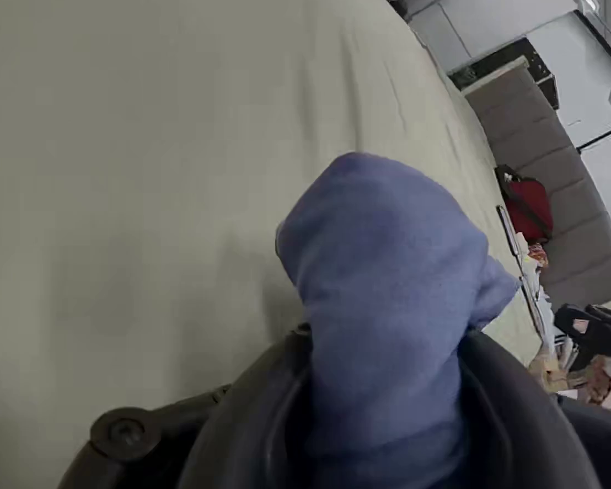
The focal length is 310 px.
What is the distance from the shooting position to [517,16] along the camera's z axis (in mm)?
1851

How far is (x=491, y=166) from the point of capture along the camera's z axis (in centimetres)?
100.3

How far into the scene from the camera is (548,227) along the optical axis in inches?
33.60

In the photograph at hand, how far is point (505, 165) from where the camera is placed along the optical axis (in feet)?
3.276

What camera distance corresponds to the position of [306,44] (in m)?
0.289

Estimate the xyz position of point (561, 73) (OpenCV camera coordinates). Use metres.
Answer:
(5.408, -3.544, 4.391)

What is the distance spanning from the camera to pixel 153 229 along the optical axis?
13.3cm

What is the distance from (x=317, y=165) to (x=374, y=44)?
39.9 centimetres

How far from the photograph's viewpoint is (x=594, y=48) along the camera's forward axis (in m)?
3.747

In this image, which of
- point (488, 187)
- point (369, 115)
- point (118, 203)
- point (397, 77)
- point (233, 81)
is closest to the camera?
point (118, 203)

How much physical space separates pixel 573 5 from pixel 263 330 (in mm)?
3364

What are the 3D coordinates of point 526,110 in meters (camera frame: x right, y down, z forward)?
(0.924, -0.548, 0.999)

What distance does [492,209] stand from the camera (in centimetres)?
74.0

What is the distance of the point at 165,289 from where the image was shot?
130 mm

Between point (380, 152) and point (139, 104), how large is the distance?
25.9 cm

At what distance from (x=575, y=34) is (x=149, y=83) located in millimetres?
8414

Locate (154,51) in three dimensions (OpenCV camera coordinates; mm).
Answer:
(-98, -104, 152)

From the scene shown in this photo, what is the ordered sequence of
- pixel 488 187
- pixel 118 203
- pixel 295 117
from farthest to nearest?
1. pixel 488 187
2. pixel 295 117
3. pixel 118 203

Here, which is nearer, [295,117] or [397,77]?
[295,117]

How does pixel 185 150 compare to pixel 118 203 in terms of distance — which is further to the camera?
pixel 185 150

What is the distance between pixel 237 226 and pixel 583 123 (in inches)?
288.88

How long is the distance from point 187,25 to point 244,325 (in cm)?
19.3

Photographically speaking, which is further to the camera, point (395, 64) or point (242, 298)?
point (395, 64)
